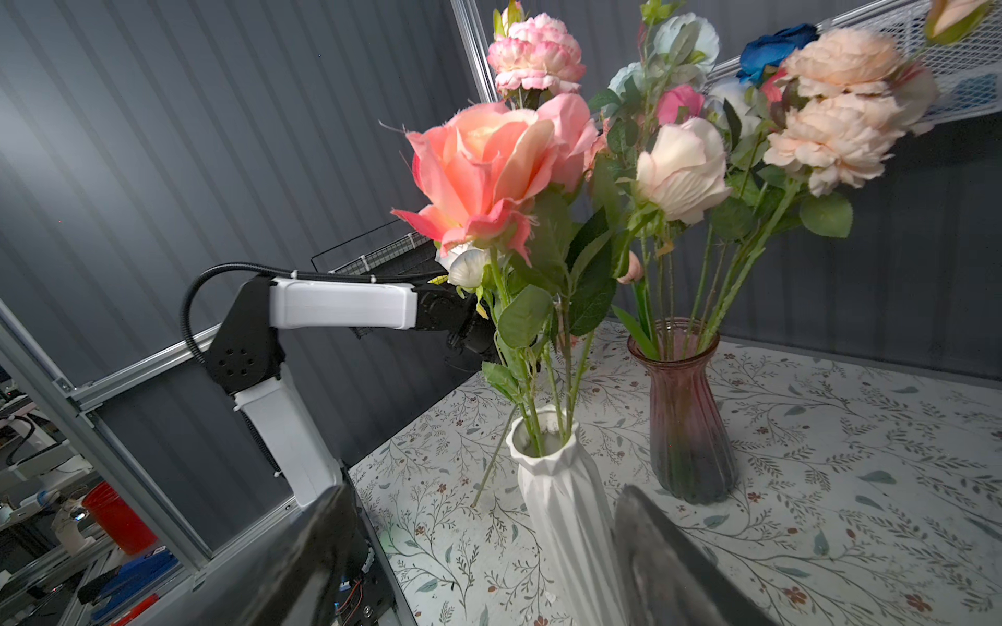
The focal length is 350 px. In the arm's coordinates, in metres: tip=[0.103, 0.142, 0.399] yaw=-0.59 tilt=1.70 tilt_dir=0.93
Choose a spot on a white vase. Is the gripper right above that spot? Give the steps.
White vase: at (558, 479)
Where the gripper would land: below the image
Gap right in the image ≈ 0.014 m
Gap up in the image ≈ 0.175 m
Image right, in the arm's axes = (cos(yaw), sin(yaw)) = (cos(-0.59), sin(-0.59)) = (0.831, -0.556)
Image up, in the arm's axes = (-sin(yaw), cos(yaw)) = (0.556, 0.831)
Move = gap right · image right + gap up · image up = 0.014 · (0.831, -0.556) + 0.175 · (0.556, 0.831) = (0.109, 0.138) m
Goal = tip + move = (0.103, 0.142) + (0.109, 0.138) = (0.212, 0.280) m
Length of the move = √(0.109² + 0.138²) = 0.176 m
Lined up (within 0.02 m)? 0.176 ≥ 0.02, so no
